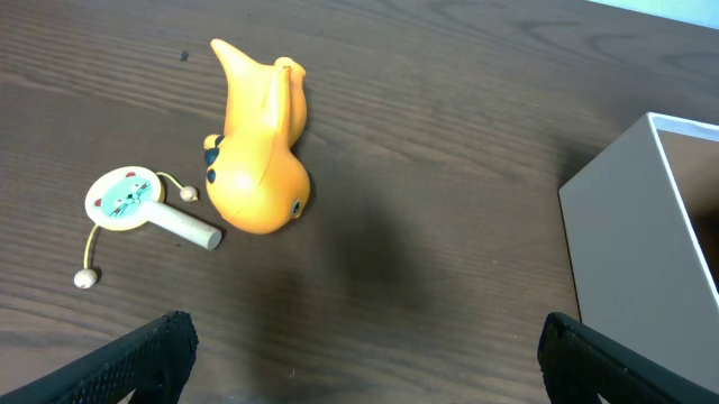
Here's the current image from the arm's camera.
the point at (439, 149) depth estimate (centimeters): 33.3
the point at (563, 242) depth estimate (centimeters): 30.3
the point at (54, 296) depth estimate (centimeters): 22.8
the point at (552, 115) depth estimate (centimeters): 37.8
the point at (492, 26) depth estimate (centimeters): 44.1
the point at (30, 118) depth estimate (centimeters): 28.9
